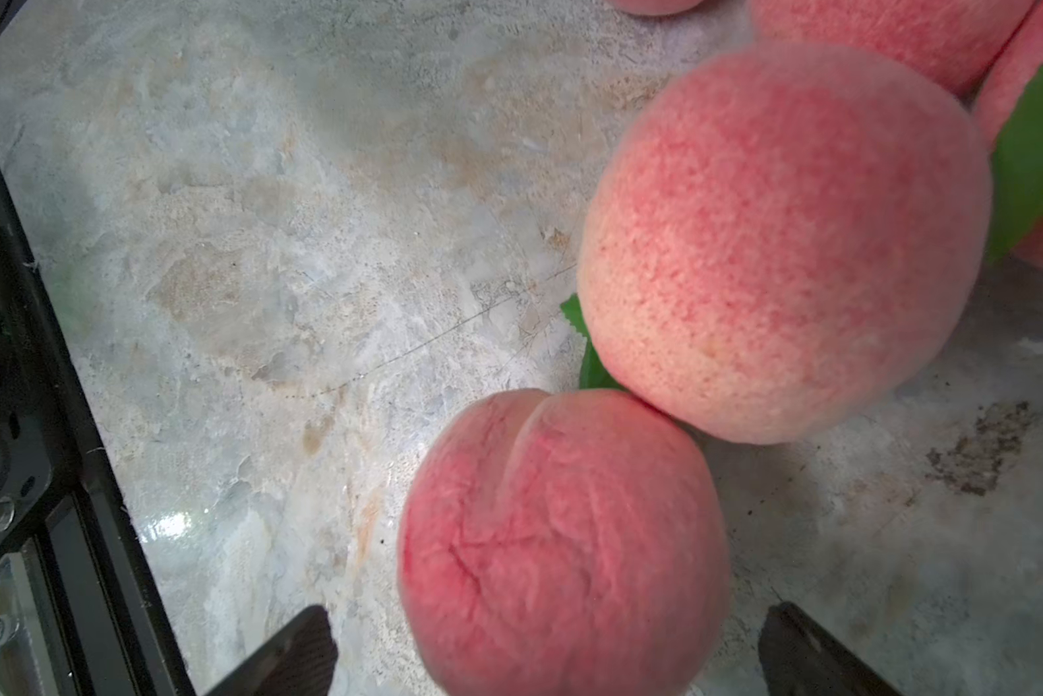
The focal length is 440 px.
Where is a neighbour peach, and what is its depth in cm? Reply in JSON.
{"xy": [780, 237], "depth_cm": 6.8}
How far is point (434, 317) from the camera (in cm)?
17.2
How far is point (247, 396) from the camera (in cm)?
19.3
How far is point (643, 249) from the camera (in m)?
0.080
